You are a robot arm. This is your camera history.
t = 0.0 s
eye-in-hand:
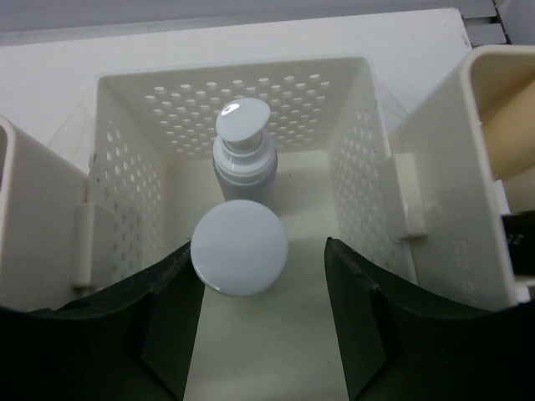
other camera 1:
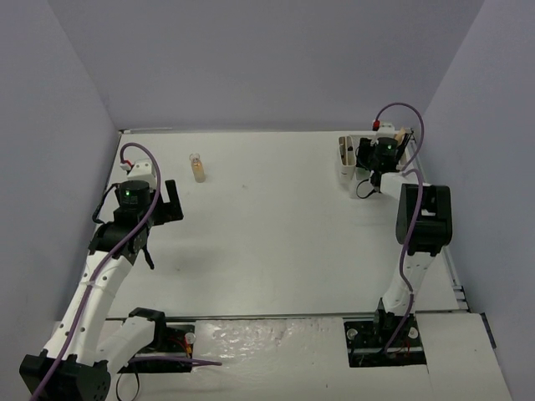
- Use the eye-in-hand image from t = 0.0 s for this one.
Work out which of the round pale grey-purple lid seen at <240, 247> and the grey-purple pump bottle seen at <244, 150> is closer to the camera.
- The round pale grey-purple lid.
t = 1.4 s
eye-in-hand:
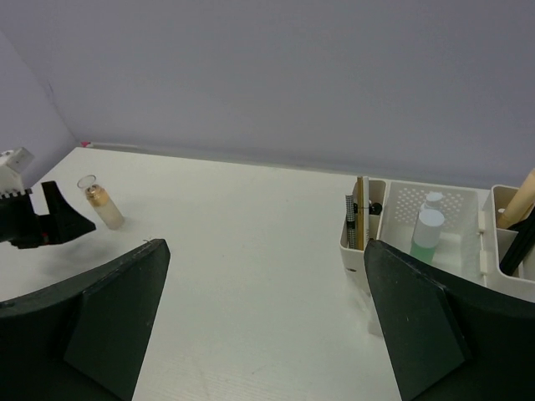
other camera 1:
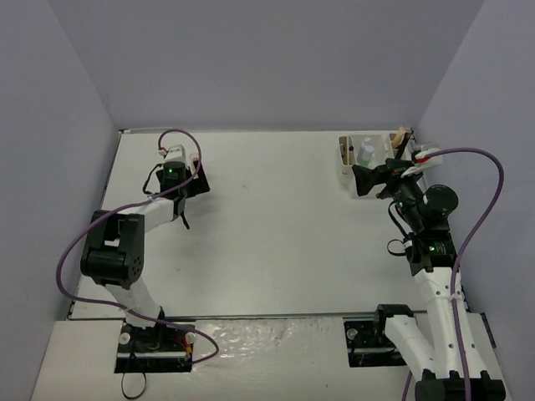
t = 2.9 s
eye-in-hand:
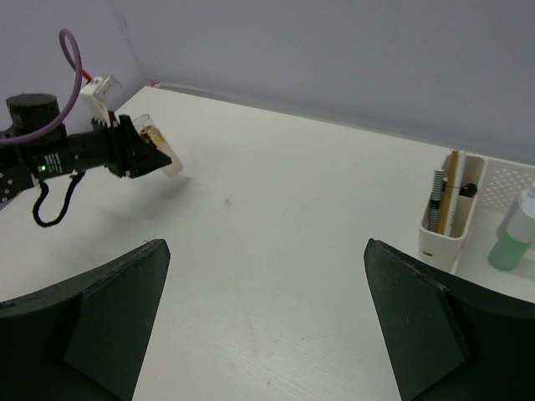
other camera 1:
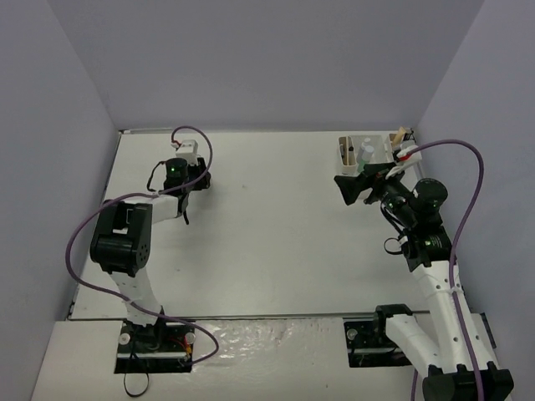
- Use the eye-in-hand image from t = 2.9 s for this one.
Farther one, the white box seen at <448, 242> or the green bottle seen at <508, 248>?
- The green bottle.
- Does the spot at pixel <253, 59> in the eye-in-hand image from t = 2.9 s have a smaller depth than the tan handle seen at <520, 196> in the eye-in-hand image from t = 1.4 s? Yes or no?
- No.
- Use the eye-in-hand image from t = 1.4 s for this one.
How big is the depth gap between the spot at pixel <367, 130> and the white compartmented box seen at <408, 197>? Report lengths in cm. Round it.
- 11 centimeters.
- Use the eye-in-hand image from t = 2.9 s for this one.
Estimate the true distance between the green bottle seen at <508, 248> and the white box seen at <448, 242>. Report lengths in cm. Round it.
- 13 centimeters.
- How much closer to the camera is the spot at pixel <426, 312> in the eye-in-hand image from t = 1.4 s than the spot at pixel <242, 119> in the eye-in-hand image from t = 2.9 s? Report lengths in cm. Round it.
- 66 centimeters.
